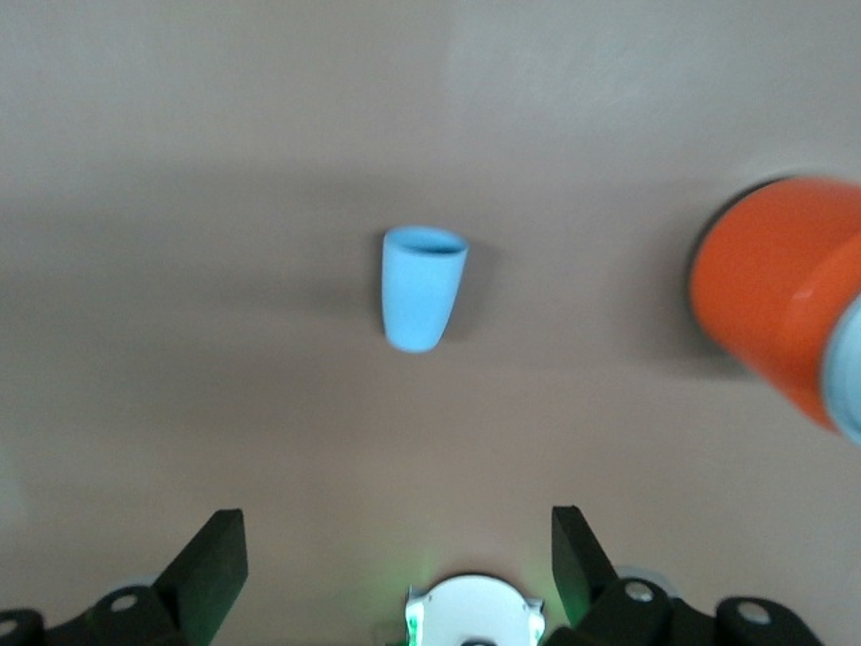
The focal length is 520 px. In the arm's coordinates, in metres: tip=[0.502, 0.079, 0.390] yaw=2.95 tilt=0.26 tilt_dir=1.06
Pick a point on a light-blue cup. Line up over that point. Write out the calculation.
Light-blue cup: at (423, 256)
Spot straight below the gripper: (447, 264)
Gap right in the image ≈ -0.021 m
Gap up in the image ≈ 0.008 m
Image right, in the arm's axes = (cos(yaw), sin(yaw)) = (cos(2.95), sin(2.95)) = (-0.982, 0.190)
Image up, in the arm's axes = (-sin(yaw), cos(yaw)) = (-0.190, -0.982)
Move = gap right × image right + gap up × image up = -0.021 × (-0.982, 0.190) + 0.008 × (-0.190, -0.982) = (0.019, -0.012) m
Goal = tip + move = (0.502, 0.079) + (0.019, -0.012) = (0.521, 0.067) m
Length of the move = √(0.019² + (-0.012)²) = 0.022 m
Lined up already (within 0.02 m)? 0.022 ≥ 0.02, so no
